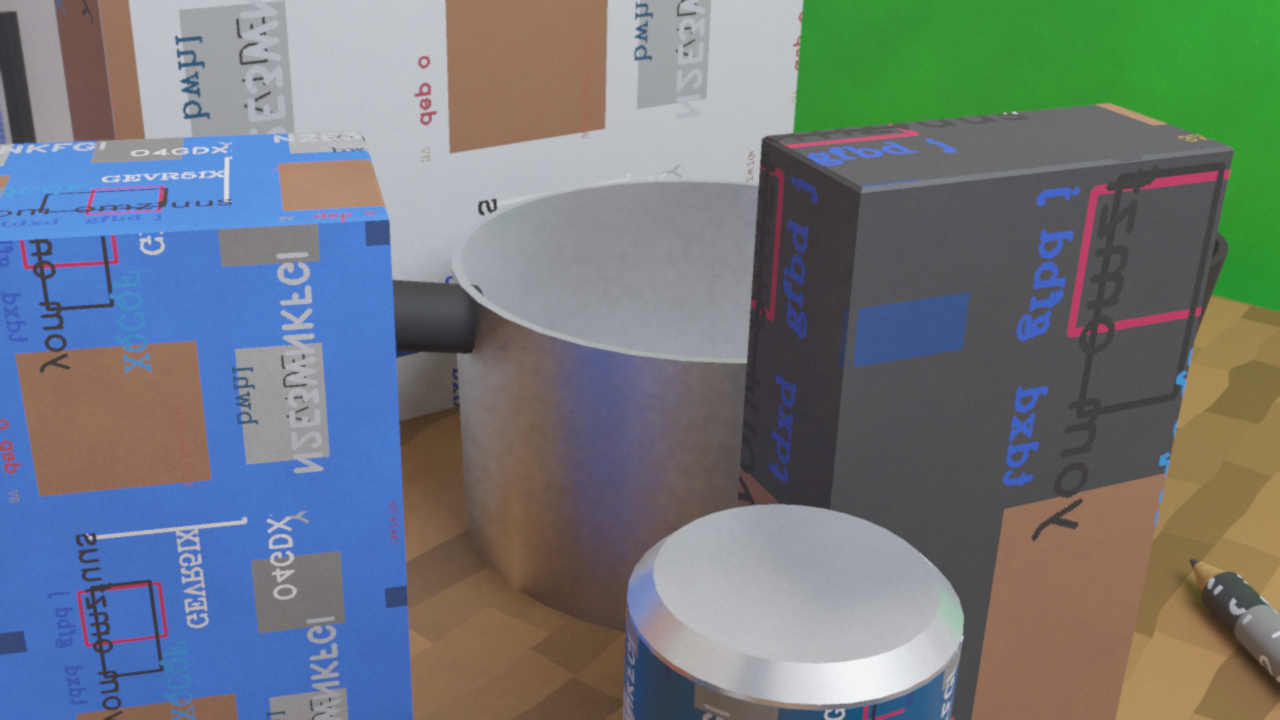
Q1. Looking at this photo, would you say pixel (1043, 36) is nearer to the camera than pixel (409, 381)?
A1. no

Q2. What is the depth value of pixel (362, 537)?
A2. 305 mm

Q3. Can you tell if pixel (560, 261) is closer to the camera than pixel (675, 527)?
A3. no

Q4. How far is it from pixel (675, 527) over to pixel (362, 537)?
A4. 130 mm

